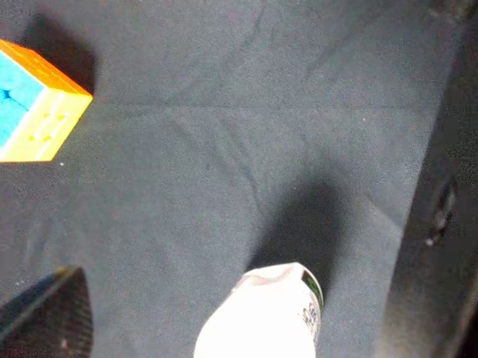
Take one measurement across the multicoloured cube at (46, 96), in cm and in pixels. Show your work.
Real size ≈ 6.8 cm
Edge pixels: (46, 60), (46, 160)
Size in the image = 160 − 60 = 100 px
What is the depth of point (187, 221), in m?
0.352
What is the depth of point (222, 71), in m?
0.343
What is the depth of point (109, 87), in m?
0.356
